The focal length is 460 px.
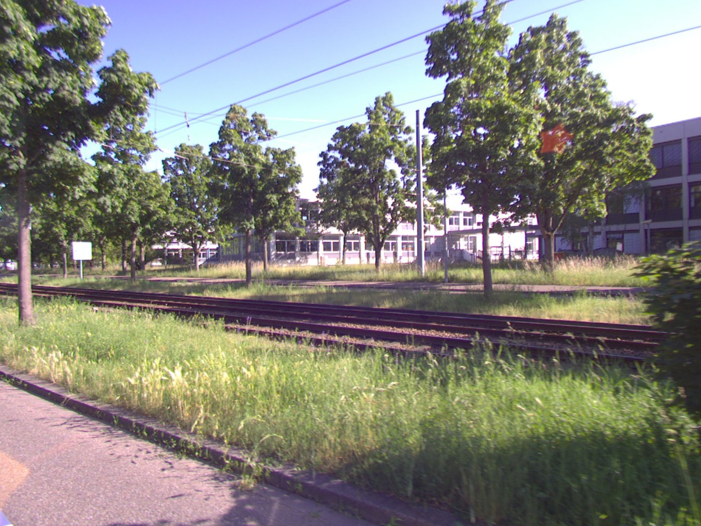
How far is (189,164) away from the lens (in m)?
48.3

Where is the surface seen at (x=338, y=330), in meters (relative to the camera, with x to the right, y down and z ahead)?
(-0.30, 1.54, 10.93)

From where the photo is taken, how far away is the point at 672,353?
322 inches

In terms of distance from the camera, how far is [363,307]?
1545 cm

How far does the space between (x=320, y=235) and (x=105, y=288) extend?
30556 millimetres

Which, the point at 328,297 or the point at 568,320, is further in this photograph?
the point at 328,297

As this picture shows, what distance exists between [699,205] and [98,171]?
186 ft

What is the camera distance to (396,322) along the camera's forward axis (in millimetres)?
13017

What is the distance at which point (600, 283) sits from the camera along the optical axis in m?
23.3

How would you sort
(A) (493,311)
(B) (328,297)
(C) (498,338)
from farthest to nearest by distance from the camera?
(B) (328,297) > (A) (493,311) > (C) (498,338)

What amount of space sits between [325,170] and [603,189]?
17061 mm

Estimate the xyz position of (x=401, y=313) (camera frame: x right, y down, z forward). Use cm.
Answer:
(156, 149, 1429)

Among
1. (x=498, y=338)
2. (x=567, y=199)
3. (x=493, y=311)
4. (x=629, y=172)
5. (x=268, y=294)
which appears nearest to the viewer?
(x=498, y=338)

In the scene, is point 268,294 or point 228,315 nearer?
point 228,315

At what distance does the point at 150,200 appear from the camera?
29.6 meters

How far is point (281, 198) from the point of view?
22.8 meters

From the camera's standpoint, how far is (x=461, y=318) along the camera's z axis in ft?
40.5

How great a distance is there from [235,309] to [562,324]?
1161 centimetres

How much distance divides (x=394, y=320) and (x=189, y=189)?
3790 cm

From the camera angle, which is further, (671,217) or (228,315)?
(671,217)

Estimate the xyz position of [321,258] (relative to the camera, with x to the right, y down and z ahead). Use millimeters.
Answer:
(-3849, -569, 59562)

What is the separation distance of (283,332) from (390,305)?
15.4ft

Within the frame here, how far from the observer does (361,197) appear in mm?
32523
